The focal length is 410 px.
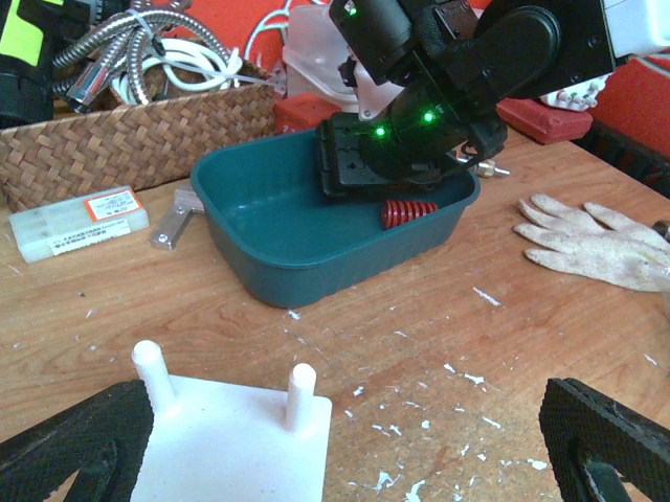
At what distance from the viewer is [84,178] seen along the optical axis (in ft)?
1.173

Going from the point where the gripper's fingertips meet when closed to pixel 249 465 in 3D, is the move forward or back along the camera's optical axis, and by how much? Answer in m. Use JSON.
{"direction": "forward", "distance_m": 0.129}

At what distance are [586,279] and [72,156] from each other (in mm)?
486

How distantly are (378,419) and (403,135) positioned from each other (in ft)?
0.651

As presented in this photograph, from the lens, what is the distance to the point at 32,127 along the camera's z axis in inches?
12.31

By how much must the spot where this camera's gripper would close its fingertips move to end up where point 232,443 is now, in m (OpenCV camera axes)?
(-0.063, 0.074, 0.137)

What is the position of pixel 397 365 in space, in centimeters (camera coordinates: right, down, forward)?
(4.1, 8.1, 30.2)

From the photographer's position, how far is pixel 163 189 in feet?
1.349

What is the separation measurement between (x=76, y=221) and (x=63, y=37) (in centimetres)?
18.1

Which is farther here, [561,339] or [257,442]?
[561,339]

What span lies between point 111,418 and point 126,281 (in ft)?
0.904

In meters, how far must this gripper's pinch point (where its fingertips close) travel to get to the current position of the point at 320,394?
0.192

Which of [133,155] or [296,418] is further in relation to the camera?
[133,155]

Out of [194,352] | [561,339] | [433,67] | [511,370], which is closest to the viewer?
[433,67]

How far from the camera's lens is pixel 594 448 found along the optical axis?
75mm

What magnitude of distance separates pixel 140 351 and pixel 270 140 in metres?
0.246

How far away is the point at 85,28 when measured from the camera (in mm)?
399

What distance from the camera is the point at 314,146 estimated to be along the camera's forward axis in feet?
1.376

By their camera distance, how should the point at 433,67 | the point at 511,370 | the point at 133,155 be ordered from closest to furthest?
1. the point at 433,67
2. the point at 511,370
3. the point at 133,155

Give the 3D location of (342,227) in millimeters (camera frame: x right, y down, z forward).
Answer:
(1, -28, 405)

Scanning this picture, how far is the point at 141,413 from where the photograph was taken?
9.2 centimetres

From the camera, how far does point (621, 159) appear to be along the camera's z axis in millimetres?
630

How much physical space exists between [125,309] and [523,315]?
326 mm

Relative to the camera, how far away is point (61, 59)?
1.205 ft

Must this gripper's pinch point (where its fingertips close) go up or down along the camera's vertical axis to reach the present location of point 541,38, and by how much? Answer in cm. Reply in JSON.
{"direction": "up", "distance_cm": 14.2}

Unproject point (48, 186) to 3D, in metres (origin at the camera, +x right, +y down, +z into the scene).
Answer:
(-0.250, -0.059, 0.343)

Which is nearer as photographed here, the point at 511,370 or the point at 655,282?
the point at 511,370
